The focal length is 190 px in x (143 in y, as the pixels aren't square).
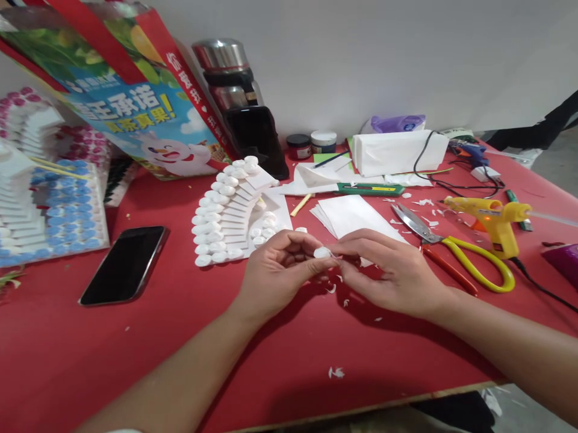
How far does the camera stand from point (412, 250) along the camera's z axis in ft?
0.506

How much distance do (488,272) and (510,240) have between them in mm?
65

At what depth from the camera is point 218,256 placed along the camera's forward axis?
287 millimetres

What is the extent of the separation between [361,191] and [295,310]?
277mm

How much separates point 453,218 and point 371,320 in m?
0.254

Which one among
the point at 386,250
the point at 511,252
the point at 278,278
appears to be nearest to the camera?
the point at 386,250

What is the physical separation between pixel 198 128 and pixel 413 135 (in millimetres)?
386

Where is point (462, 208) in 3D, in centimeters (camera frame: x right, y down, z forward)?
(26.2, -1.7, 24.6)

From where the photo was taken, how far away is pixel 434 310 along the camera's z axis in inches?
5.83

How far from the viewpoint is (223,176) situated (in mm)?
310

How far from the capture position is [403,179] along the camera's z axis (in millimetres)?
355

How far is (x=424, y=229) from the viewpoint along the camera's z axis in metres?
0.270

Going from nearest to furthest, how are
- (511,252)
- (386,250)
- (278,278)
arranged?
(386,250), (278,278), (511,252)

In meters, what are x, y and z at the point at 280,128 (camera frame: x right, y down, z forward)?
(-0.017, -0.270, 0.437)

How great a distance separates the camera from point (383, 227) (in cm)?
28.5

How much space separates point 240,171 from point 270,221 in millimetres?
111

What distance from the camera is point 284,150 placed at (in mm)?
444

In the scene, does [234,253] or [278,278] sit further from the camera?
[234,253]

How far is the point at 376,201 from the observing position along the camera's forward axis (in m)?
0.330

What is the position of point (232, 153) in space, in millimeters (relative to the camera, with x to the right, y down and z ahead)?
(-114, -174, 410)

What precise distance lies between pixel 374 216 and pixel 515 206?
172 millimetres

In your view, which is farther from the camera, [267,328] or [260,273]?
[267,328]
